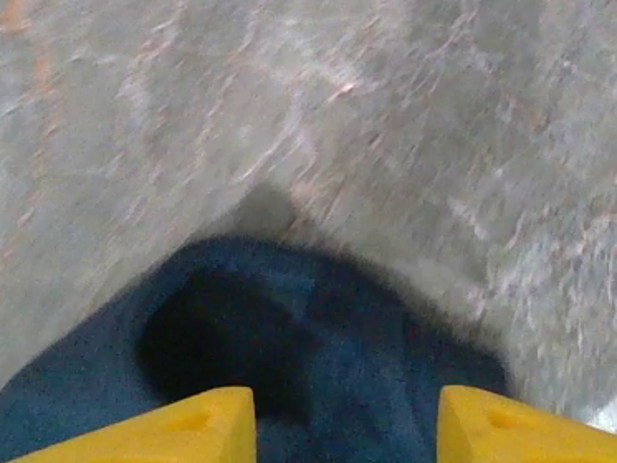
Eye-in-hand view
Which is further off, point (x=404, y=318) or point (x=247, y=458)? The farther one is point (x=404, y=318).
Find the depth of point (x=86, y=315). Measure in millimeters. No need to be exact. That's 177mm.
I'd like to know the distance between point (x=434, y=389) and point (x=387, y=106). Measure in millimeters. No need to be exact. Estimated: 67mm.
distance from camera to point (x=387, y=106)? Measure in millimeters. No need to be exact. The depth is 142mm.
What is the distance between point (x=404, y=318) and point (x=53, y=212), measured point to point? Measure in millimeters. No need to be exact. Roughly 93mm.
Point (x=53, y=212) — depth? Measure in millimeters. No need to be exact. Depth: 170mm.
distance from camera to point (x=272, y=389)? Measure in millimeters. No need to be exact. Around 162mm.
the depth at point (x=434, y=389)? Measure in millimeters. No need to be exact. I'd say 154mm.
